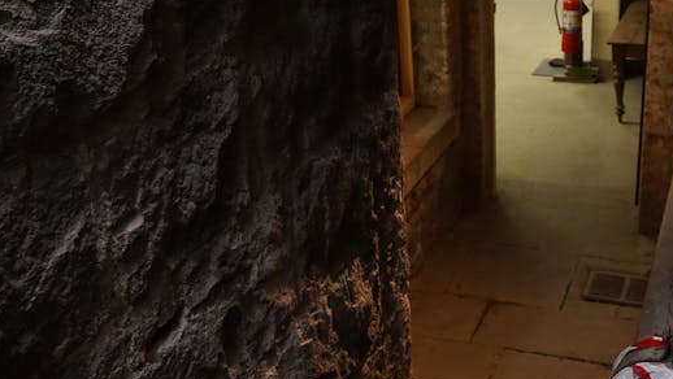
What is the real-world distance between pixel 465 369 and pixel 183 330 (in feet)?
12.8

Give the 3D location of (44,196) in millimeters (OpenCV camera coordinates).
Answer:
(-425, 10, 1311)

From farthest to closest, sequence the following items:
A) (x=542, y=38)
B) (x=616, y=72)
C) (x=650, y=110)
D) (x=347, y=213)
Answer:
(x=542, y=38), (x=616, y=72), (x=650, y=110), (x=347, y=213)

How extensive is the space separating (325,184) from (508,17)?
11.2 meters

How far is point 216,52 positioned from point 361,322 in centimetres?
103

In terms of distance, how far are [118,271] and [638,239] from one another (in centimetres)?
571

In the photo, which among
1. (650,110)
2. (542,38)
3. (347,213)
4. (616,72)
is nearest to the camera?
(347,213)

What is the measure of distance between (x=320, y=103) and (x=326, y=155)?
14 cm

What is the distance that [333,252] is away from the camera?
2.19m

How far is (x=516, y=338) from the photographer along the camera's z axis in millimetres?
5535

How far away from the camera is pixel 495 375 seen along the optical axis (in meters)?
5.21

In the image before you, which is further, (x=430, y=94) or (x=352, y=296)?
(x=430, y=94)

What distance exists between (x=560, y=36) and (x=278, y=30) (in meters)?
10.3

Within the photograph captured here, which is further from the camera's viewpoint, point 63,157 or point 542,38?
point 542,38

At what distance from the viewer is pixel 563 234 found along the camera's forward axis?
264 inches

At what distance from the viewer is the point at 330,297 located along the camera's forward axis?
7.23 ft

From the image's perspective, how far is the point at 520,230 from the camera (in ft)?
22.4

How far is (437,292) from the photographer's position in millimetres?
6105

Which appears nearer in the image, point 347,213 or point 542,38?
point 347,213

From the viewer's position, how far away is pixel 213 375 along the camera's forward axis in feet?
5.75

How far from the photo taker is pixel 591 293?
5.88 m

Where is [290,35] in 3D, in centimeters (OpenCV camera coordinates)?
(-10, -33, 186)

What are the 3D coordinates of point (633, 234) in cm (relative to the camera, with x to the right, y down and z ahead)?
(238, 36, 658)
